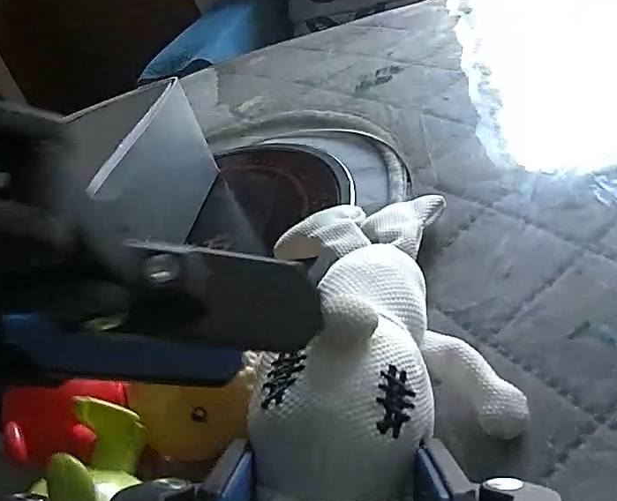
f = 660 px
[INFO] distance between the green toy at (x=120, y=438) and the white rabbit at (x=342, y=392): 98 millimetres
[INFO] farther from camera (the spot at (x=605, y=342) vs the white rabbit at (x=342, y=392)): The spot at (x=605, y=342)
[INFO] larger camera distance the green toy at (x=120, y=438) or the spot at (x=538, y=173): The spot at (x=538, y=173)
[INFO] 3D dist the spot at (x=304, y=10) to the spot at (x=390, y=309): 1570 millimetres
